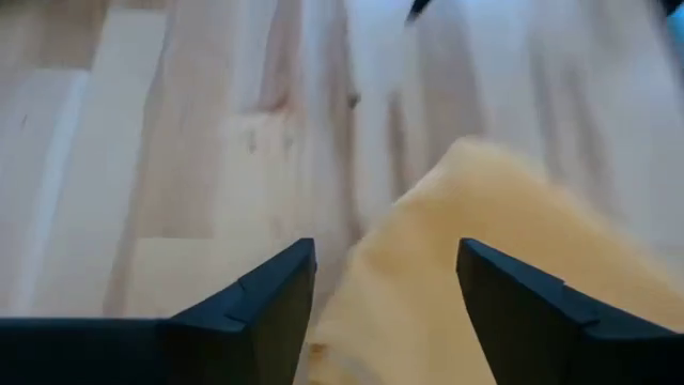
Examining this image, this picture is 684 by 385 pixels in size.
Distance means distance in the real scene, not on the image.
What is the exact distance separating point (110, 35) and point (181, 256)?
0.530 feet

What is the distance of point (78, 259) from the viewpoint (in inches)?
7.22

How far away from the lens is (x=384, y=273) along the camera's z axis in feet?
0.638

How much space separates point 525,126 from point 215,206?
0.730 ft

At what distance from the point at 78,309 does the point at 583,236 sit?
289mm

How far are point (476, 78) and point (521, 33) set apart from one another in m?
0.068

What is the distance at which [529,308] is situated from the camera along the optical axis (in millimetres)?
68

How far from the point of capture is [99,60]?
0.224m

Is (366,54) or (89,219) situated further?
(366,54)

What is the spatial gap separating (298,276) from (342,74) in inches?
7.62

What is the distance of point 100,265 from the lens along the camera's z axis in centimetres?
18.4

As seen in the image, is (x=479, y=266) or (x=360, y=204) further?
(x=360, y=204)

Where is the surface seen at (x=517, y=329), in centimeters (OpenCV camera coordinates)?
(3.6, 2.8, 7.2)

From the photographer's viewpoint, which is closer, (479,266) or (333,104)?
(479,266)

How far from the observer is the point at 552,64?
277 mm

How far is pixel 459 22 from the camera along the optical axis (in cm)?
27.8

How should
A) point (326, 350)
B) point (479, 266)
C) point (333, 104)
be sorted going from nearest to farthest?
point (479, 266), point (326, 350), point (333, 104)

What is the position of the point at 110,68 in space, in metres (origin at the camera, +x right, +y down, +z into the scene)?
(-0.152, -0.082, 0.223)

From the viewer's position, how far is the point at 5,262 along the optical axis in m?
0.178

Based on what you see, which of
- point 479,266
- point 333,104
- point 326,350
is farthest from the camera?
point 333,104

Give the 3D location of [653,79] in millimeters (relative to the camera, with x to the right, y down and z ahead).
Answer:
(259, -97, 287)

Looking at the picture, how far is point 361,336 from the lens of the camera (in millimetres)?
183
